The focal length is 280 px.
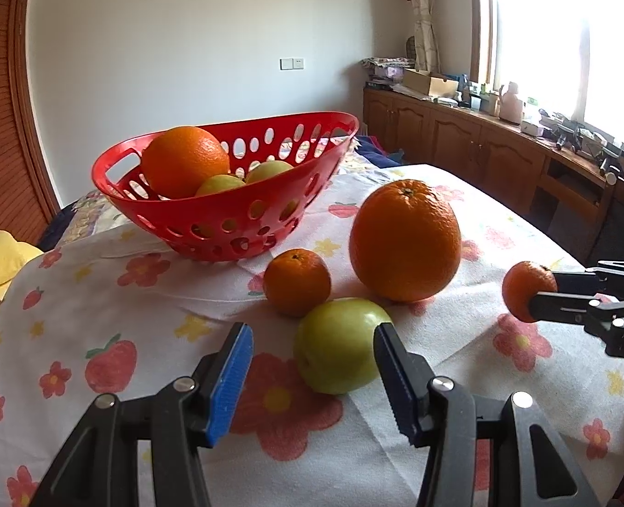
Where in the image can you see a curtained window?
(569, 30)

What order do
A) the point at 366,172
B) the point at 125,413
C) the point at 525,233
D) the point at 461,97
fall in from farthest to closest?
the point at 461,97 → the point at 366,172 → the point at 525,233 → the point at 125,413

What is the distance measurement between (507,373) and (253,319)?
7.10 inches

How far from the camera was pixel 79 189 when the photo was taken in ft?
5.074

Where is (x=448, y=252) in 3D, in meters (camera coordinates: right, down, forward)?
(0.083, -0.001, 0.158)

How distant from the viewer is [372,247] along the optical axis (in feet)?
0.545

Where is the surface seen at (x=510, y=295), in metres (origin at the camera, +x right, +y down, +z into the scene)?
(0.137, 0.028, 0.159)

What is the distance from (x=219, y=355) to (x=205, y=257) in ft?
0.488

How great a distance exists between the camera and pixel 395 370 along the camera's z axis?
8.3 cm

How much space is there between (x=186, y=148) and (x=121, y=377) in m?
0.203

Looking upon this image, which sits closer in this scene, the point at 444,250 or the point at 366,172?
the point at 444,250

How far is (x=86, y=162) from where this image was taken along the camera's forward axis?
147.2 centimetres

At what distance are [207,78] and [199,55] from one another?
177 millimetres

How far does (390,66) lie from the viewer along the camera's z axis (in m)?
1.633

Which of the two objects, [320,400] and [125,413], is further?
[320,400]

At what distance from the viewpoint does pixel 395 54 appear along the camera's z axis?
1.829 m

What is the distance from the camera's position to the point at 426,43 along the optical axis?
1.458 meters

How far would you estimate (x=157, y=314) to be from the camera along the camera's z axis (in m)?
0.191
